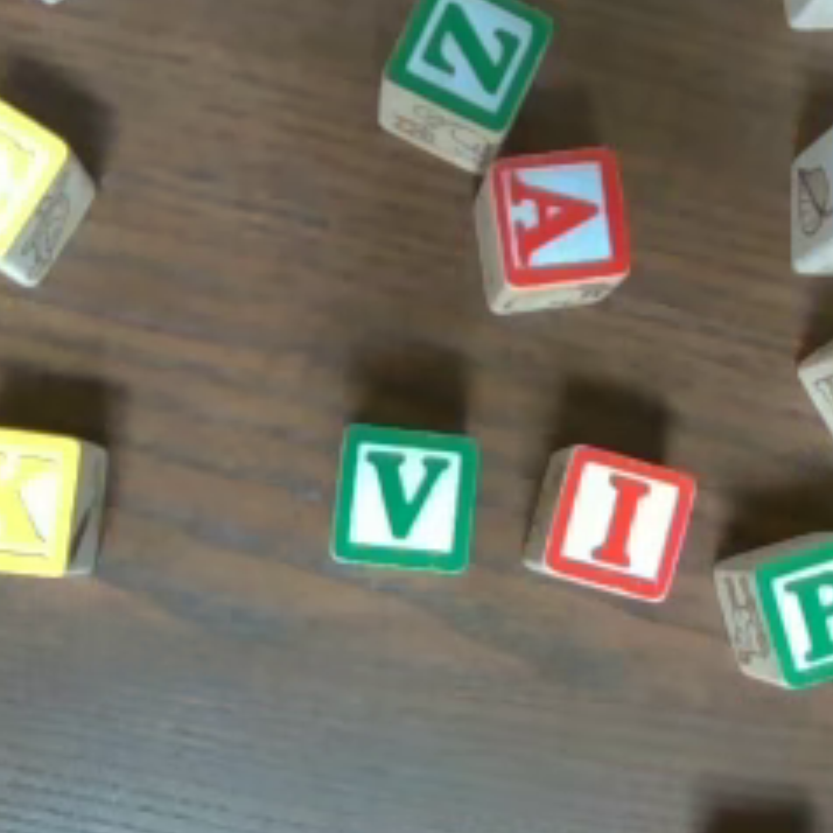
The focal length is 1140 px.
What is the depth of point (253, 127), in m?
0.277
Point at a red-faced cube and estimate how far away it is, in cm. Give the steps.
Pixel: (614, 509)
Edges: (541, 503), (683, 542)
Size in pixels = √((683 - 541)² + (542 - 503)²) = 147 px
Actual size ≈ 3.3 cm
Distance = focal length · actual size / size in pixels = 1140 · 3.3 / 147 = 25.6 cm
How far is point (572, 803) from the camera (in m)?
0.287
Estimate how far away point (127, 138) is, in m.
0.274
